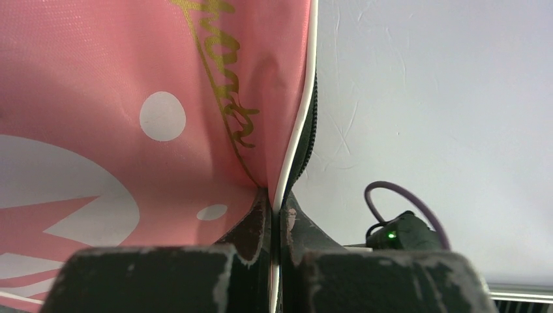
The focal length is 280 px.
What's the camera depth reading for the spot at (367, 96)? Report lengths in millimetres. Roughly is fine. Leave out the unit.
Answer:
639
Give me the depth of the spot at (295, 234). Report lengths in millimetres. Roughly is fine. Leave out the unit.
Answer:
84
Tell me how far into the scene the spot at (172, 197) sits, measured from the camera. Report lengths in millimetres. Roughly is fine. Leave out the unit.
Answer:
163
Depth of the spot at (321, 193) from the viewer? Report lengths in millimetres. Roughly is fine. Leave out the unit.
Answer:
777
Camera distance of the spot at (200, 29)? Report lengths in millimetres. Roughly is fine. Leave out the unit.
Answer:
136
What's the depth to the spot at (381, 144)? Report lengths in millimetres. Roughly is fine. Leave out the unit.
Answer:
684
